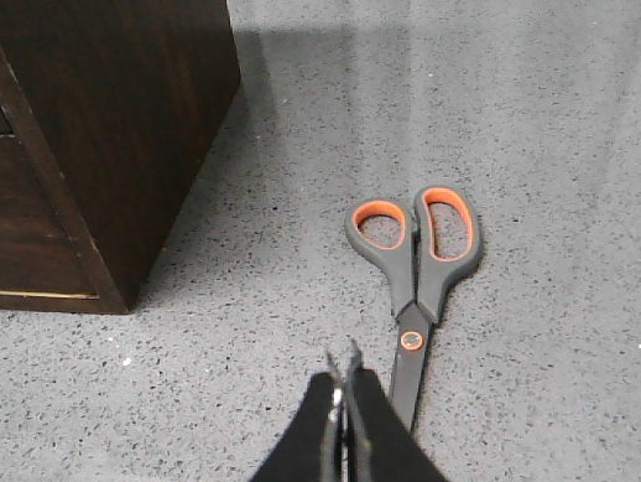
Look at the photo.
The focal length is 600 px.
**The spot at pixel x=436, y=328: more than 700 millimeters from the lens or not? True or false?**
false

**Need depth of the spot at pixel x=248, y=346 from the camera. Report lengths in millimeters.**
around 308 millimeters

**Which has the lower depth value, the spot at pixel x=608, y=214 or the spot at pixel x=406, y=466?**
the spot at pixel x=406, y=466

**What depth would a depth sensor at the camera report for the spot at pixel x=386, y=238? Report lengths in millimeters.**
around 355 millimeters

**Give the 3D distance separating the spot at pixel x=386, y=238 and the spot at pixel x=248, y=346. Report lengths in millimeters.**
around 105 millimeters

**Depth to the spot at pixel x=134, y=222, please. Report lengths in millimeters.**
around 328 millimeters

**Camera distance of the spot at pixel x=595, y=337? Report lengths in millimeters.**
around 291 millimeters

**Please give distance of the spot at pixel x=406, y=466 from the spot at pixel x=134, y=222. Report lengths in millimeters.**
around 276 millimeters

